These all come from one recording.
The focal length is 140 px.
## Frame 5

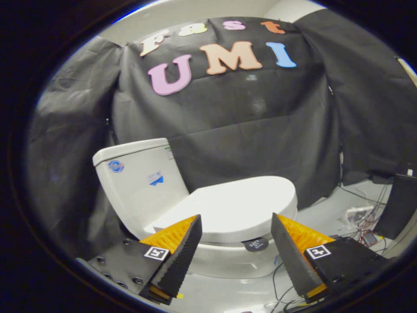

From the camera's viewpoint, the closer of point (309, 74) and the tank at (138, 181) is the tank at (138, 181).
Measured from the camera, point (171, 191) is 536 mm away.
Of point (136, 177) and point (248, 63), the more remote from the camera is point (248, 63).
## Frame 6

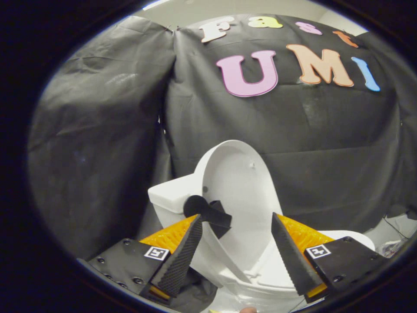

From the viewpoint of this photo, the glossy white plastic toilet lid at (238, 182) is 369 mm away.
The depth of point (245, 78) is 579 mm.
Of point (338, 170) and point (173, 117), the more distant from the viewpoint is point (173, 117).
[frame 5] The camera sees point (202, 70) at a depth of 714 mm.
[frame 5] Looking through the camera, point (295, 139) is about 738 mm away.
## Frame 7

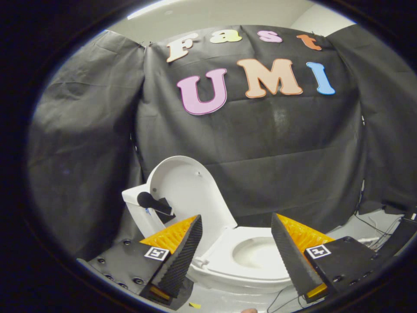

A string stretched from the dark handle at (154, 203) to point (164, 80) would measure 882 mm.
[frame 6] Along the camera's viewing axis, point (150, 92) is 597 mm out.
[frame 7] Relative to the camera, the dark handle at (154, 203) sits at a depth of 309 mm.
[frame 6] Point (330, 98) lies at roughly 436 mm from the camera.
